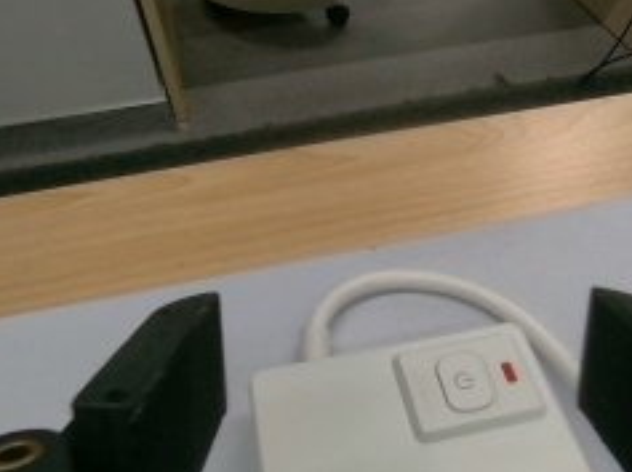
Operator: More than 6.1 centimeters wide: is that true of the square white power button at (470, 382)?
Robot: no
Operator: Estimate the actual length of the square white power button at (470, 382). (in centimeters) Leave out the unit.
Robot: 4.0
